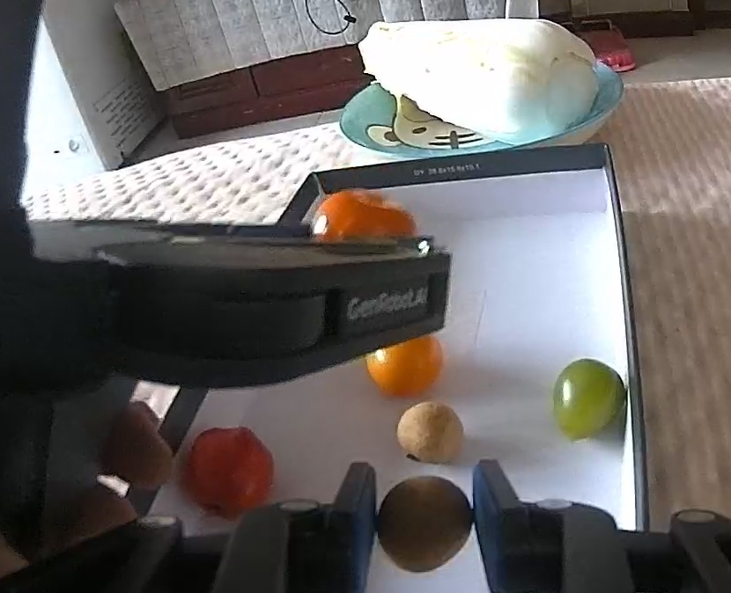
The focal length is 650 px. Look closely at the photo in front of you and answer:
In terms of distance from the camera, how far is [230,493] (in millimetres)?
233

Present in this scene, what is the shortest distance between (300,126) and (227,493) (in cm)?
170.9

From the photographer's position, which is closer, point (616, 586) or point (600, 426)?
point (616, 586)

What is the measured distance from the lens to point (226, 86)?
6.166 ft

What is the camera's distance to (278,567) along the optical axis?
75 millimetres

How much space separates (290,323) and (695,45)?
2.204 metres

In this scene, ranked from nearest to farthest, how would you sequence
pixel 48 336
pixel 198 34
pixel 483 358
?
pixel 48 336, pixel 483 358, pixel 198 34

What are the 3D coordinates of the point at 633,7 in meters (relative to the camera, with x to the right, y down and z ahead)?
(0.856, -0.957, 1.858)

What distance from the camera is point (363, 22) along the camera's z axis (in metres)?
1.676

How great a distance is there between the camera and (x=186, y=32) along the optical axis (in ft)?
5.839

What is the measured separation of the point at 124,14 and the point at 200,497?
74.99 inches

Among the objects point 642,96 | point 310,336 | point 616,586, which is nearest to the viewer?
point 616,586

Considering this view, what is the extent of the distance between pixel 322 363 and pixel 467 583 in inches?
4.95

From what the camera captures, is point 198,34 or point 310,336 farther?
point 198,34

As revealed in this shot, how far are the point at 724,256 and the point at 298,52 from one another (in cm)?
166.1

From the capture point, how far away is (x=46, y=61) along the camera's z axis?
164.5 centimetres

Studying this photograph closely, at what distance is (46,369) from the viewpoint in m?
0.090

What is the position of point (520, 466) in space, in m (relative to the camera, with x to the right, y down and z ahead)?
(0.057, 0.063, 0.232)

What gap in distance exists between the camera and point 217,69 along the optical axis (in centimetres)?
185.0

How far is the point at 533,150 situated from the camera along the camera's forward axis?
342mm

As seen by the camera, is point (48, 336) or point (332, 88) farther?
point (332, 88)

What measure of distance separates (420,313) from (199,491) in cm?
13.8

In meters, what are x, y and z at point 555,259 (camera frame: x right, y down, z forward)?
(0.097, -0.020, 0.324)
